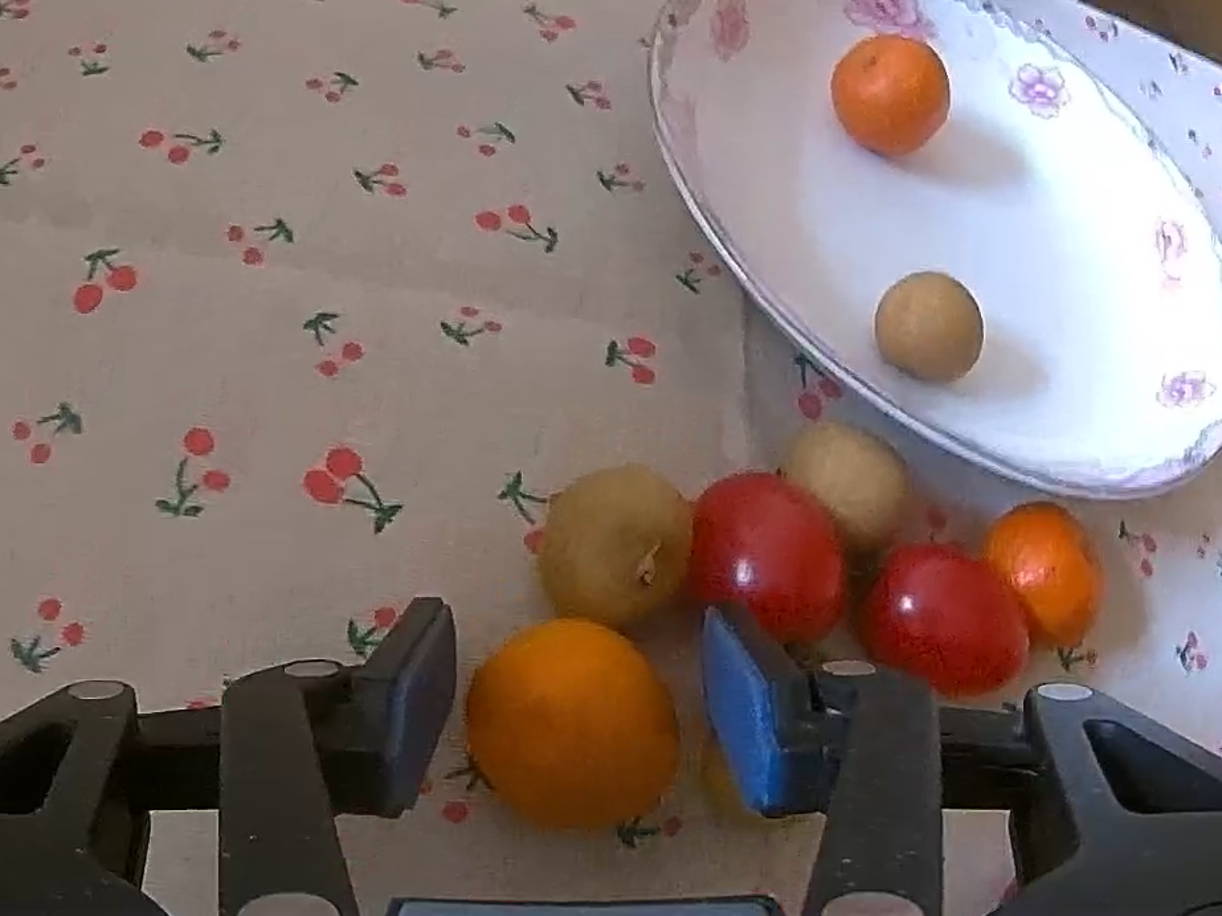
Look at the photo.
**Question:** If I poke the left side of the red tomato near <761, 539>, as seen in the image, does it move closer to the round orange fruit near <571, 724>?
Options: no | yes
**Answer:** no

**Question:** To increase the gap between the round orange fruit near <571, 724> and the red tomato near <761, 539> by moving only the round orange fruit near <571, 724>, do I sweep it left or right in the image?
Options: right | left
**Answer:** left

